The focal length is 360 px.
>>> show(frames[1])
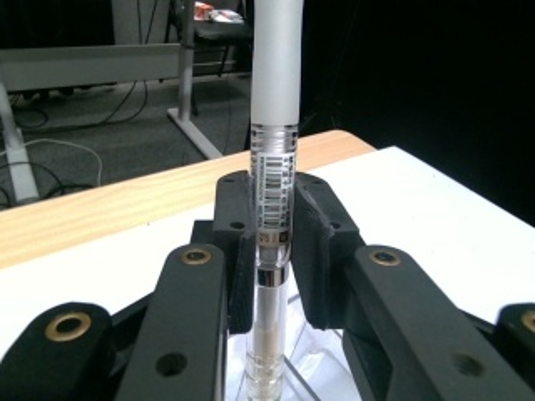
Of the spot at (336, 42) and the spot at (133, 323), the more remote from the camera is the spot at (336, 42).
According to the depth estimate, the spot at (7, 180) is 126 cm from the camera.
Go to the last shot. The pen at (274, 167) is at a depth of 10 cm.
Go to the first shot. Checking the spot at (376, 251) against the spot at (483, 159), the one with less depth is the spot at (376, 251).
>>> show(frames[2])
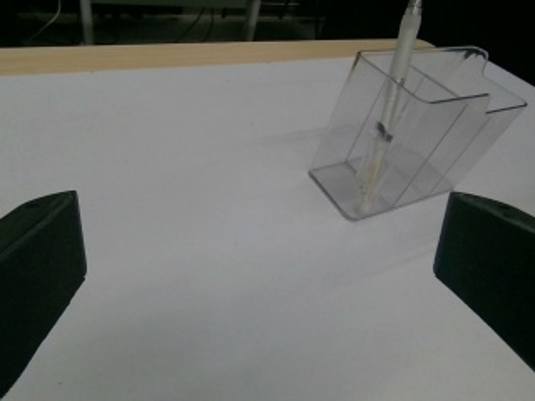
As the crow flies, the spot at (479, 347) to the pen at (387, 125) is 14 cm.
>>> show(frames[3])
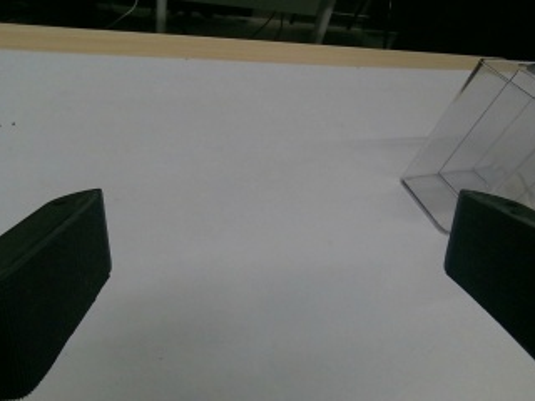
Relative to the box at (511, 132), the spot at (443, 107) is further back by 19 cm.
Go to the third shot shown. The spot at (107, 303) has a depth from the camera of 17 cm.
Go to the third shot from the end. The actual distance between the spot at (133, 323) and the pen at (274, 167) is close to 5 cm.
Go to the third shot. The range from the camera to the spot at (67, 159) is 23 cm.
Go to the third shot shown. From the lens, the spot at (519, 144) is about 21 cm away.
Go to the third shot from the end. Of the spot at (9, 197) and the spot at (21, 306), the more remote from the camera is the spot at (9, 197).
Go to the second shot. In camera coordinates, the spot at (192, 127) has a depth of 31 cm.
